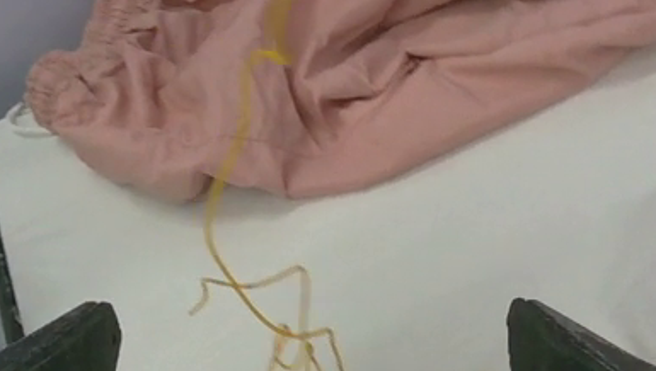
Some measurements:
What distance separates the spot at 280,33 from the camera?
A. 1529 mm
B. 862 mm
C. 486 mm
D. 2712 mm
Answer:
C
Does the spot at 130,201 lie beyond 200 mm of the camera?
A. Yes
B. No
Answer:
A
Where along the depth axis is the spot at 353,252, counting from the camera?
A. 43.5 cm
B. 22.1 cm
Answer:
A
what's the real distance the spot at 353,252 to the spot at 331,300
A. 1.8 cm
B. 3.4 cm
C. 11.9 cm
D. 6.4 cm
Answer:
B
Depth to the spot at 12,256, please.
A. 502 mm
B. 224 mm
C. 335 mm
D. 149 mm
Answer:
A
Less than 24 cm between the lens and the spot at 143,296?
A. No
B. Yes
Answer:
A
